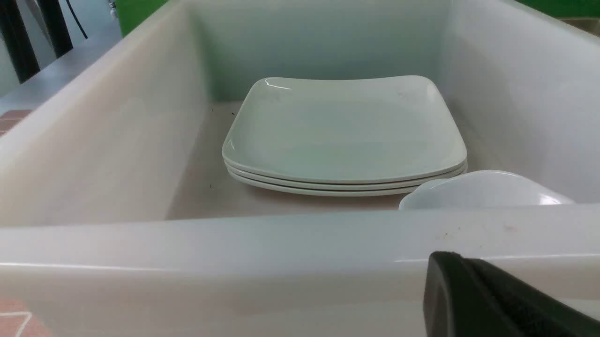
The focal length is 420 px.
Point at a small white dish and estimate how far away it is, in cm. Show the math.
Location: (357, 131)
Edges: (229, 131), (457, 128)
Size in pixels = sqrt((457 - 229)^2 + (131 - 128)^2) = 228 px
True size ≈ 23.5 cm
Distance from the camera = focal length * true size / size in pixels = 420 * 23.5 / 228 = 43.3 cm
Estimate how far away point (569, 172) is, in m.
0.338
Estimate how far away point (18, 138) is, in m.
0.229
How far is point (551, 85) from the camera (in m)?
0.357
